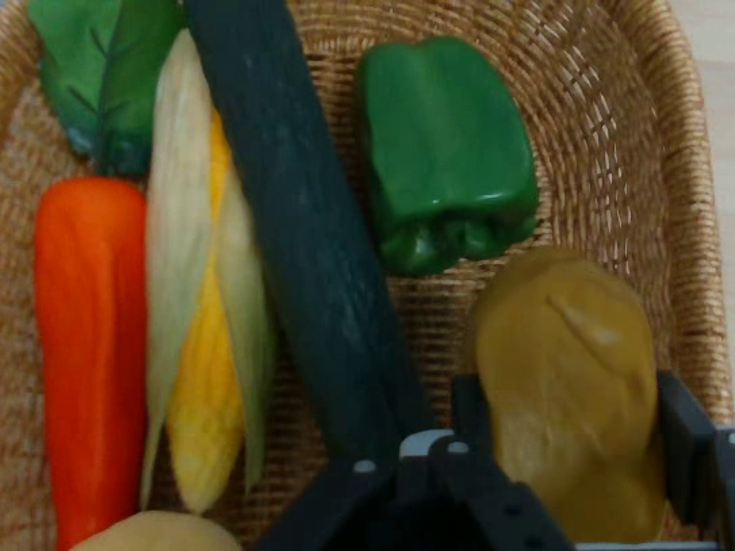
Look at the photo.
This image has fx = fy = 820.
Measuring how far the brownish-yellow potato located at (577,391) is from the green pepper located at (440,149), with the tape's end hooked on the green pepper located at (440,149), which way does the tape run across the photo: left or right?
Right

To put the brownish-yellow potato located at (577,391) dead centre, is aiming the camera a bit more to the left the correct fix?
No

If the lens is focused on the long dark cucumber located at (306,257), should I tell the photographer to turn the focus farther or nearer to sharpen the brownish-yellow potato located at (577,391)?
Nearer

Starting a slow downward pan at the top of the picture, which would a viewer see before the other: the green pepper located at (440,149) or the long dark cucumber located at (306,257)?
The green pepper

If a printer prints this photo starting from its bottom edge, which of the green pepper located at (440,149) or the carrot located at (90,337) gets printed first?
The carrot

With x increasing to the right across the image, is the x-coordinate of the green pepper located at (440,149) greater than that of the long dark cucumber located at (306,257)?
Yes

